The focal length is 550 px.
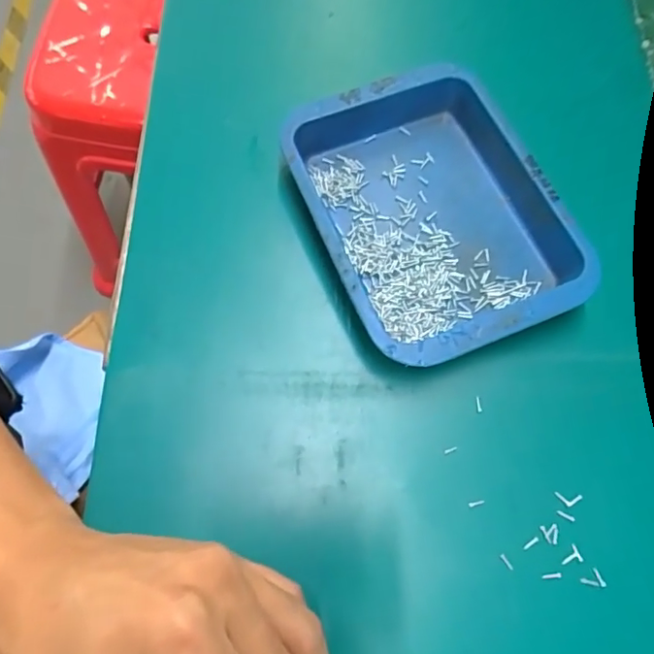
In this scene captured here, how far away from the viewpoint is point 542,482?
0.25m

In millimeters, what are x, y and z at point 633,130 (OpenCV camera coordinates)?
(192, -123, 342)

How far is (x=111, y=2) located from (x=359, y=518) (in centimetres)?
74.5

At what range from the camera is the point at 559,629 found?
23.3 cm

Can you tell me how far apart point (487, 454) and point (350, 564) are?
0.08m

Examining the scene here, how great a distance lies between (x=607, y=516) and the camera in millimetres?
248

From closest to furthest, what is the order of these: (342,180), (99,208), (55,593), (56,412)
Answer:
1. (55,593)
2. (342,180)
3. (56,412)
4. (99,208)

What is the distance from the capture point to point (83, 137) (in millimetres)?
672

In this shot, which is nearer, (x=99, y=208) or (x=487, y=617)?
(x=487, y=617)

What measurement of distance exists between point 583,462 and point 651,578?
5.4 centimetres

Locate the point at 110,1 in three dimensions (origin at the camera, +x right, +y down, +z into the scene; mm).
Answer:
(-281, -422, 709)

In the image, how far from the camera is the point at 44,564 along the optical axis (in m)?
0.19

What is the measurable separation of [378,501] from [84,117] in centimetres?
60.4

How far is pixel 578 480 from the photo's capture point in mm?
254

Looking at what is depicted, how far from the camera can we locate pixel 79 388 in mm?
417

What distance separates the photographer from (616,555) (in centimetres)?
24.2

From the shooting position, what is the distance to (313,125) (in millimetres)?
297

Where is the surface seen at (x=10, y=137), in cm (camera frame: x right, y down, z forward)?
(-68.8, -41.2, 118.7)

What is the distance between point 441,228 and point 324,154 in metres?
0.08

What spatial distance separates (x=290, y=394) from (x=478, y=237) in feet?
0.43

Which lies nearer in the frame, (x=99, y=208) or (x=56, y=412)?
(x=56, y=412)

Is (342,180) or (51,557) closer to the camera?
(51,557)

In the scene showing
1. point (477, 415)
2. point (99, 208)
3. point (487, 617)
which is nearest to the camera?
point (487, 617)
